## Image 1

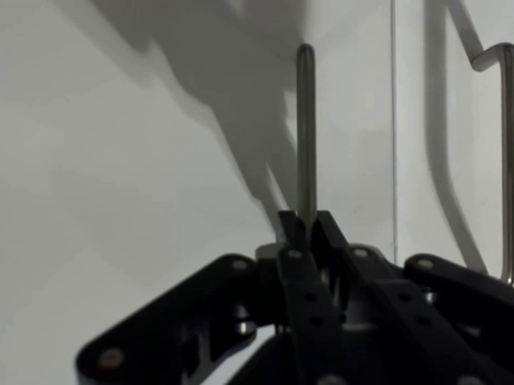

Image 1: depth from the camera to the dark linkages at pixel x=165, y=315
96 millimetres.
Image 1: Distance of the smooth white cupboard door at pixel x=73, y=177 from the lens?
202 millimetres.
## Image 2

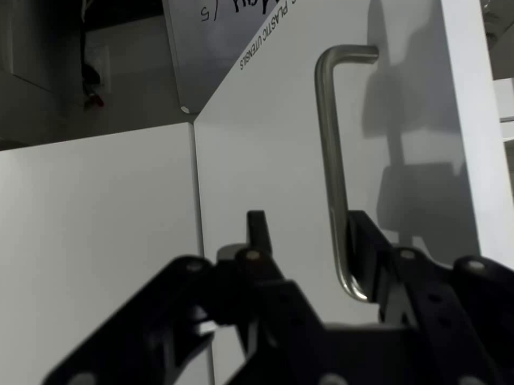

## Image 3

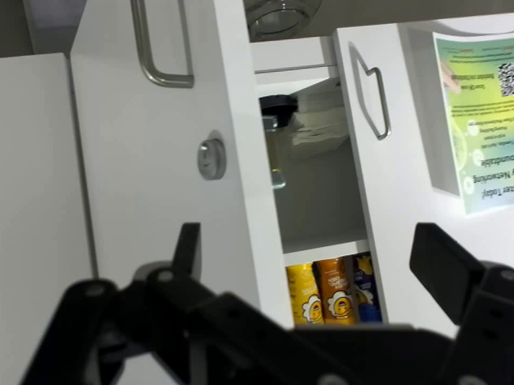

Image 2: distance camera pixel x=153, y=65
891 millimetres.
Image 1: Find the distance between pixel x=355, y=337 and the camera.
94 millimetres.
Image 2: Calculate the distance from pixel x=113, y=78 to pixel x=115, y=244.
550 millimetres.
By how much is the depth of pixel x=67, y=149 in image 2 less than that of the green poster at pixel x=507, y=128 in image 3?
100 millimetres.
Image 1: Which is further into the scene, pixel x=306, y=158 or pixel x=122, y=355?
Pixel x=306, y=158.
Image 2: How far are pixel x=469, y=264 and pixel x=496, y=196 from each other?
63 millimetres.
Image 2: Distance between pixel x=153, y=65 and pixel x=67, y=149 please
415 millimetres.
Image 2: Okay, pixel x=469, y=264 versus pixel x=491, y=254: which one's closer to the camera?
Pixel x=469, y=264.
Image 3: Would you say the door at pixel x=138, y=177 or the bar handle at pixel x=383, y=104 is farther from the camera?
The bar handle.
